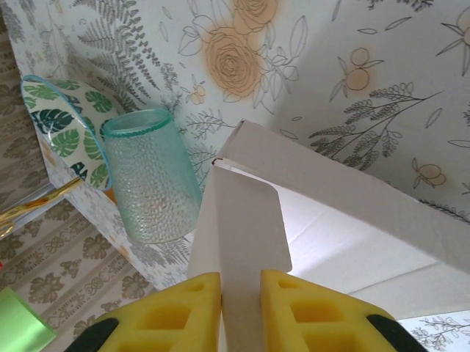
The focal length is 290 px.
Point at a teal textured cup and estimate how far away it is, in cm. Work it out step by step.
Pixel: (156, 187)
Edges: (134, 112), (170, 240)
Apparent size = √((170 − 134)² + (240 − 112)²) = 133 px
True size ≈ 11.2 cm
Distance = focal length × true size / apparent size = 290 × 11.2 / 133 = 24.4 cm
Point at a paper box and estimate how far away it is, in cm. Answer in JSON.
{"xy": [410, 259], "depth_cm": 14.0}
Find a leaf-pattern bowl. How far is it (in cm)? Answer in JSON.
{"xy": [81, 110], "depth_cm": 23.1}
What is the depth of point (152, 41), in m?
0.209
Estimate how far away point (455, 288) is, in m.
0.144
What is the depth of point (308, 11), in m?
0.136
